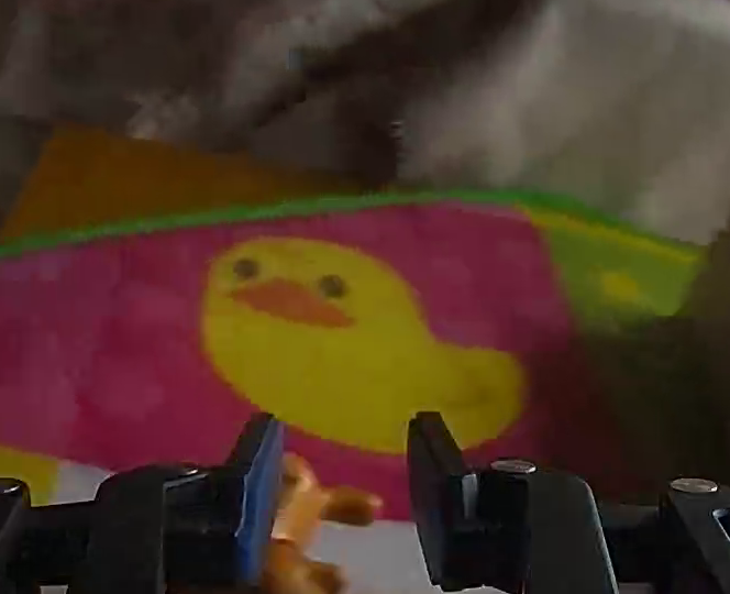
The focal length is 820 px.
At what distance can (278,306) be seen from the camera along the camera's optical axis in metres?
0.302

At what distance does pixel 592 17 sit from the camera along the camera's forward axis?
40.3cm

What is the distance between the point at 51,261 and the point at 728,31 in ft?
1.225

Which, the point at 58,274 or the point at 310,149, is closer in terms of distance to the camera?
the point at 58,274

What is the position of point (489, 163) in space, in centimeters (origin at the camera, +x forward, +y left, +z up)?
(42.9, -6.6, 7.0)

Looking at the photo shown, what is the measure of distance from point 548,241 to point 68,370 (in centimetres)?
25.1

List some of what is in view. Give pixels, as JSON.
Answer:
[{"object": "orange toy animal", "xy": [299, 532]}]

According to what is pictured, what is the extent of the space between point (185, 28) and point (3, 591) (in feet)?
1.880

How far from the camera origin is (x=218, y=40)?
17.65 inches

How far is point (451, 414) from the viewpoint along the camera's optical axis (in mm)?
282

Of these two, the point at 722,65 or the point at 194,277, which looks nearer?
the point at 194,277

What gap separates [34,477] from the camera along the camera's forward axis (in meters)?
0.204

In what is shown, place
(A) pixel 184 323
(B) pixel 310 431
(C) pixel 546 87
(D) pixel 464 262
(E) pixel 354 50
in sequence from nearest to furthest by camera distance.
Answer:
(B) pixel 310 431, (A) pixel 184 323, (D) pixel 464 262, (C) pixel 546 87, (E) pixel 354 50

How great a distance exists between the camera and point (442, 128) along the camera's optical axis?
1.327ft

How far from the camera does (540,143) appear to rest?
0.435 metres

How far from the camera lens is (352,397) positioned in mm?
272

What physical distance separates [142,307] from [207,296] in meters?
0.026

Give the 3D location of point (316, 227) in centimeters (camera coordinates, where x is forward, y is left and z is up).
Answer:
(36.0, 2.1, 3.1)
